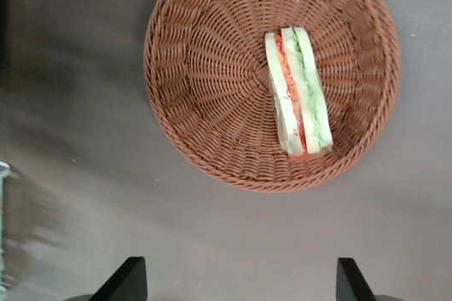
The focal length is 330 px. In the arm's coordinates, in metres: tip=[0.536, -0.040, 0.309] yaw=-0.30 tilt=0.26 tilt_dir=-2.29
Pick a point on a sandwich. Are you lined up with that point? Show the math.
Sandwich: at (298, 93)
Where the gripper would land: (277, 125)
Gap right in the picture ≈ 0.023 m
Gap up in the picture ≈ 0.037 m
Picture right, in the arm's axes = (cos(yaw), sin(yaw)) = (cos(-0.30), sin(-0.30)) = (0.955, -0.296)
Picture up, in the arm's axes = (-sin(yaw), cos(yaw)) = (0.296, 0.955)
Move = gap right × picture right + gap up × picture up = 0.023 × (0.955, -0.296) + 0.037 × (0.296, 0.955) = (0.033, 0.029) m
New position = tip + move = (0.536, -0.040) + (0.033, 0.029) = (0.569, -0.011) m
Distance to move = √(0.033² + 0.029²) = 0.044 m
Lined up (within 0.02 m)? 0.044 ≥ 0.02, so no
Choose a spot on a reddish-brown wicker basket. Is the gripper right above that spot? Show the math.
Reddish-brown wicker basket: at (190, 101)
Where the gripper would land: (277, 125)
Gap right in the picture ≈ -0.124 m
Gap up in the picture ≈ 0.008 m
Picture right, in the arm's axes = (cos(yaw), sin(yaw)) = (cos(-0.30), sin(-0.30)) = (0.955, -0.296)
Picture up, in the arm's axes = (-sin(yaw), cos(yaw)) = (0.296, 0.955)
Move = gap right × picture right + gap up × picture up = -0.124 × (0.955, -0.296) + 0.008 × (0.296, 0.955) = (-0.116, 0.044) m
New position = tip + move = (0.536, -0.040) + (-0.116, 0.044) = (0.420, 0.004) m
Distance to move = √((-0.116)² + 0.044²) = 0.124 m
Lined up (within 0.02 m)? 0.124 ≥ 0.02, so no
